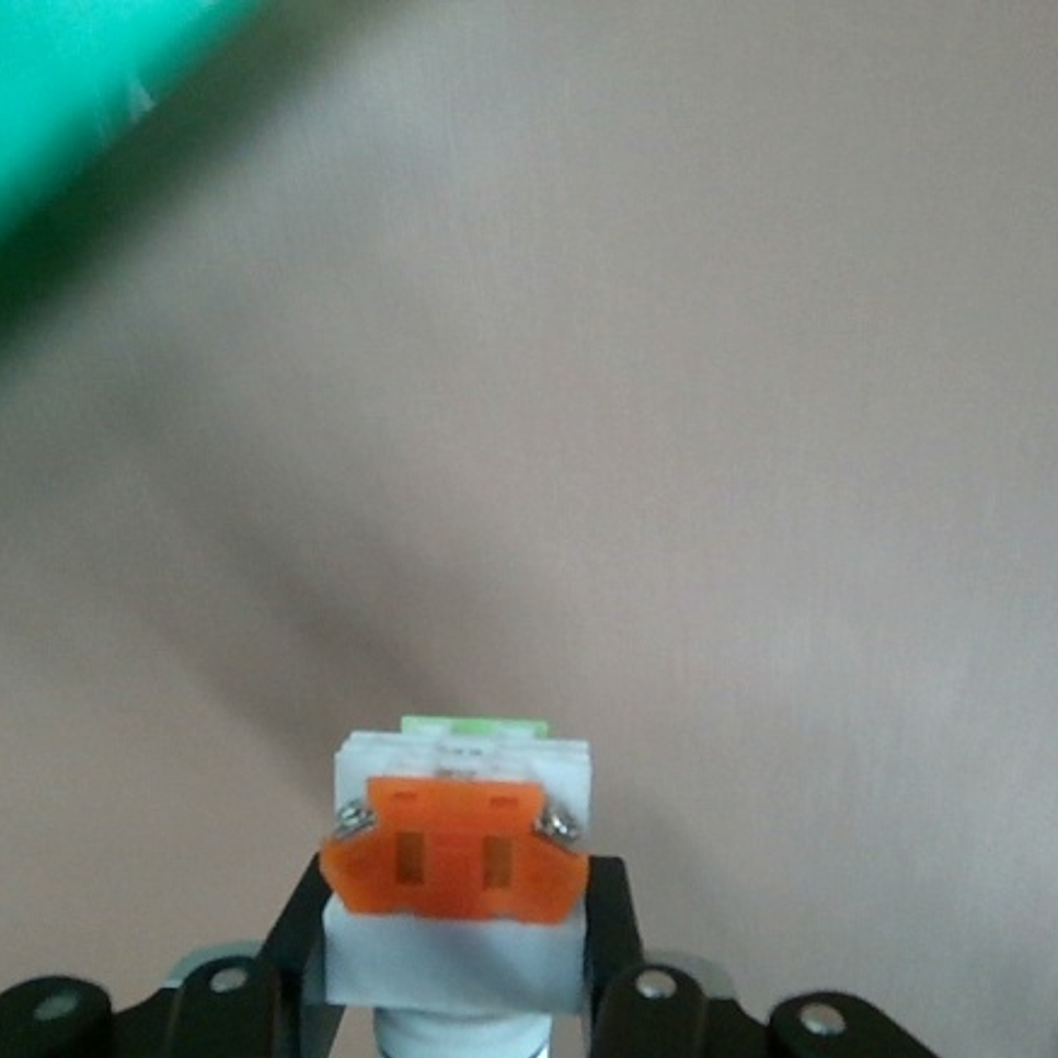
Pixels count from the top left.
Tell me if the yellow-orange-capped pushbutton at (x=451, y=848) would slide into a 1.3 inches opening without touching the sides. Return a boolean.
true

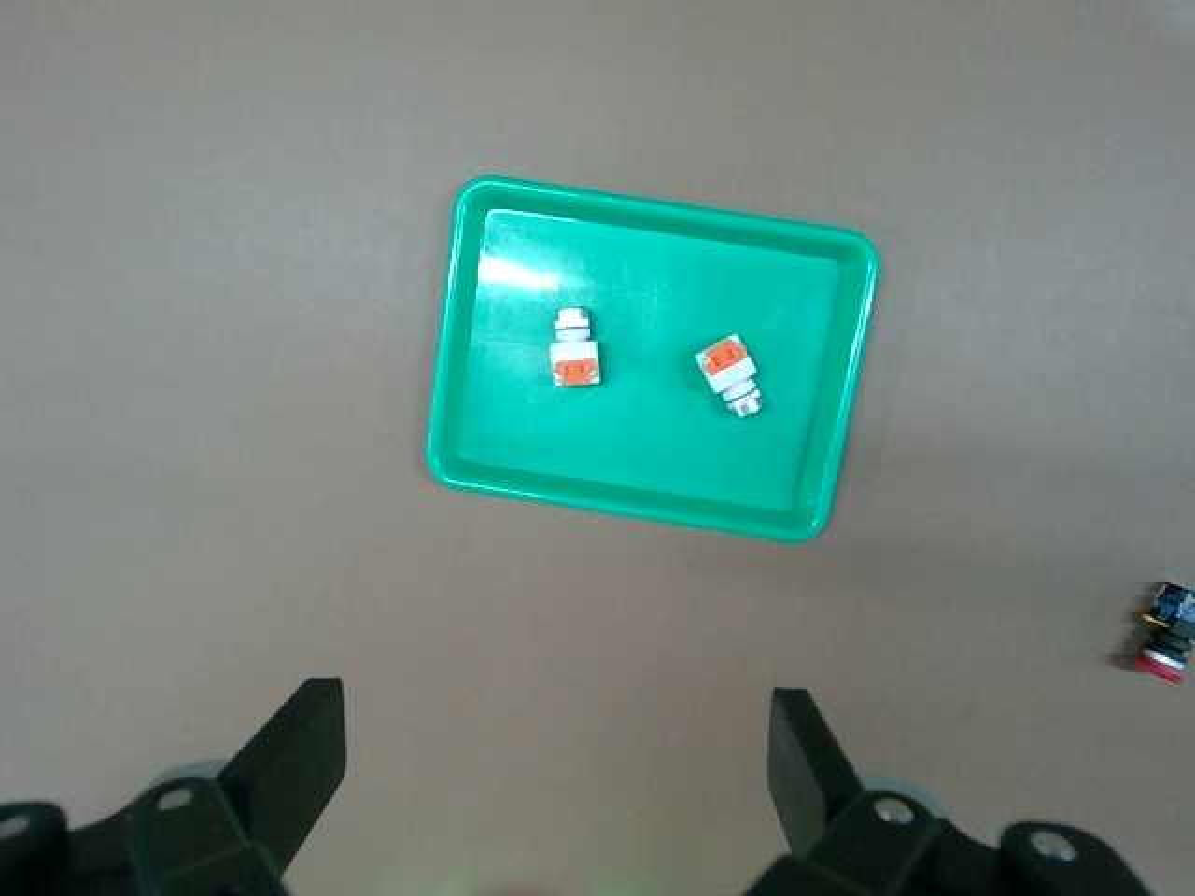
Tell me if the green tray would slide into a 6 inches opening without touching the sides. Return a boolean.
false

